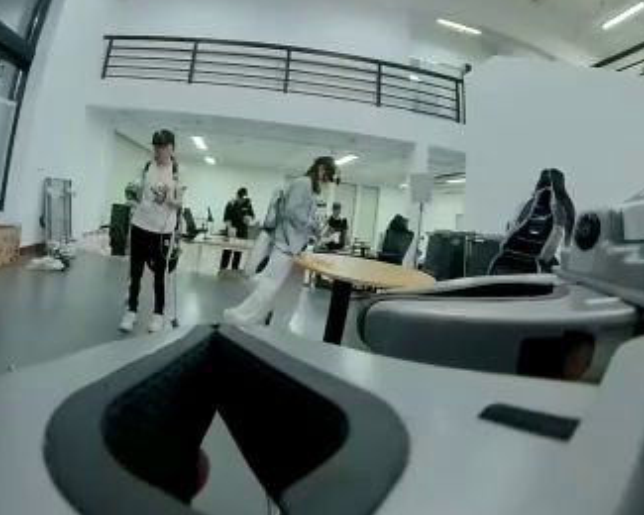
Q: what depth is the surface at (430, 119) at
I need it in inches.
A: 186 inches
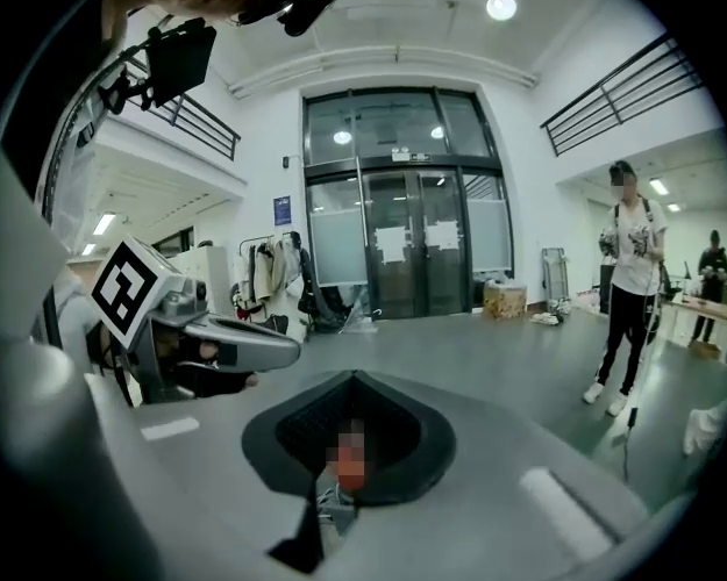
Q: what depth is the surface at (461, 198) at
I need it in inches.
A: 97 inches
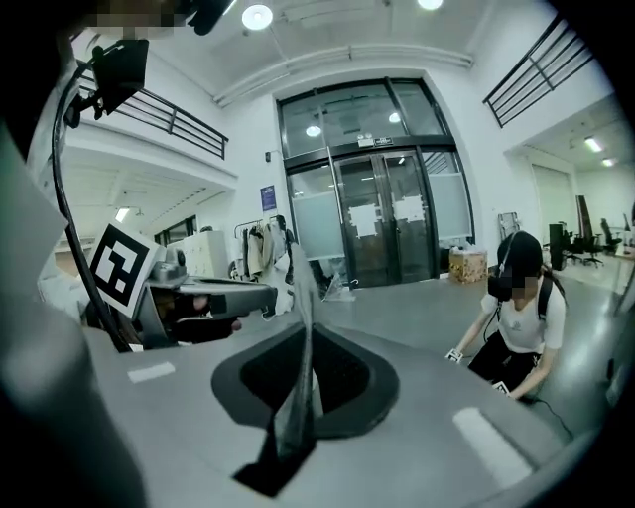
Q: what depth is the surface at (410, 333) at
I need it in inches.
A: 49 inches
